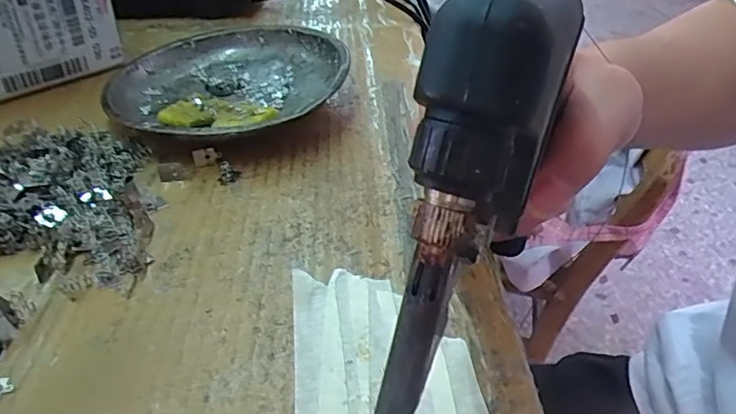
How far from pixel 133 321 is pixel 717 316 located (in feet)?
1.12

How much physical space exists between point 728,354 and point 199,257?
10.76 inches

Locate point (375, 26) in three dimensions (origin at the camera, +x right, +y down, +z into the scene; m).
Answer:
(0.006, -0.148, 0.453)

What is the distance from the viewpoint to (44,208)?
0.838ft

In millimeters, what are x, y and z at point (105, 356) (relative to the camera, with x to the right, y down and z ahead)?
(-94, 54, 199)

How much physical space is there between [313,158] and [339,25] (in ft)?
0.62

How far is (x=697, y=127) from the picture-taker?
33.6 cm

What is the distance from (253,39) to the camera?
0.39 metres

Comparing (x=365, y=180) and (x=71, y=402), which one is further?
(x=365, y=180)

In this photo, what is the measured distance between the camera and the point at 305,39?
37.5 centimetres

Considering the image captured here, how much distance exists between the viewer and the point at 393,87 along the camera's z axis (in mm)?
367

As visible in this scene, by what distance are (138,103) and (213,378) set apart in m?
0.21

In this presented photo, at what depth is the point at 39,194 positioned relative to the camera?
0.26 m

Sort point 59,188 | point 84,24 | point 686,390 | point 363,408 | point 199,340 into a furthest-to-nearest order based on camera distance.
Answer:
1. point 84,24
2. point 686,390
3. point 59,188
4. point 199,340
5. point 363,408

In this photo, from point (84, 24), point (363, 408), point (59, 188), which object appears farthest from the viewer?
point (84, 24)

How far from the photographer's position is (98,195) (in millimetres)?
268

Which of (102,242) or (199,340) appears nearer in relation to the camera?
(199,340)

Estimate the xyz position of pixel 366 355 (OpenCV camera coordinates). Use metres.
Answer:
(0.000, 0.054, 0.200)

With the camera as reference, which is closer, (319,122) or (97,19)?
(319,122)

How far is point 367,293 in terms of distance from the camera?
0.22 m

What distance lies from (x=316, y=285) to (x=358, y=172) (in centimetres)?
8.3

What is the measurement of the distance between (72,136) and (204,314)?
0.15 m

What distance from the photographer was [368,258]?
240 millimetres
